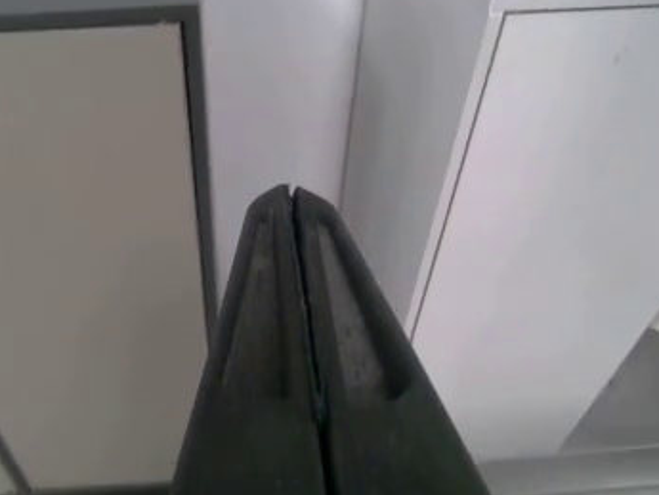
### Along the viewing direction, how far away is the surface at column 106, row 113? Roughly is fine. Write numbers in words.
Forty centimetres.

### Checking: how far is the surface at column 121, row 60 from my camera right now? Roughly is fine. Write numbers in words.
Thirty-eight centimetres.

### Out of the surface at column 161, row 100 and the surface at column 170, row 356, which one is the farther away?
The surface at column 170, row 356.

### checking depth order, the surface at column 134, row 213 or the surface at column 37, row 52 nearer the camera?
The surface at column 37, row 52.

